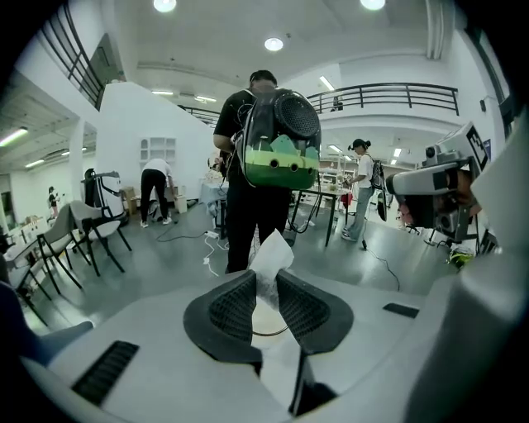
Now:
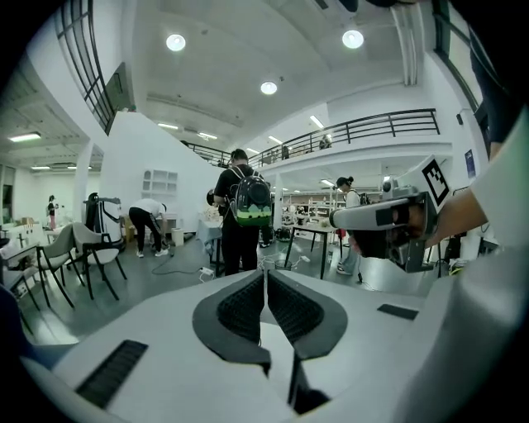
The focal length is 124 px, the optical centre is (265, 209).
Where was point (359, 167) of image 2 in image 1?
[371, 134]
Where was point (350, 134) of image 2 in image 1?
[363, 98]
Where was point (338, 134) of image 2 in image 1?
[350, 97]
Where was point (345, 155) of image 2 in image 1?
[356, 120]
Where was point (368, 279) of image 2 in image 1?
[371, 247]
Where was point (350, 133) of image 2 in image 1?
[364, 97]
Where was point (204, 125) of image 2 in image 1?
[202, 88]
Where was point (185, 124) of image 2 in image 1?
[181, 88]
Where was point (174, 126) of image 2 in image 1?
[169, 92]
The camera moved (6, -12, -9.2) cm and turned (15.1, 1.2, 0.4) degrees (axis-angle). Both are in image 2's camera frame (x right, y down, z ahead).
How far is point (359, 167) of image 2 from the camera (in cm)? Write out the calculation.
Same point in image 1: (371, 134)
Lens distortion: too large to triangulate
Depth ~ 383.0 cm
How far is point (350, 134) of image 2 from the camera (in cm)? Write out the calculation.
Same point in image 1: (363, 98)
Lens distortion: too large to triangulate
Depth ~ 375.0 cm
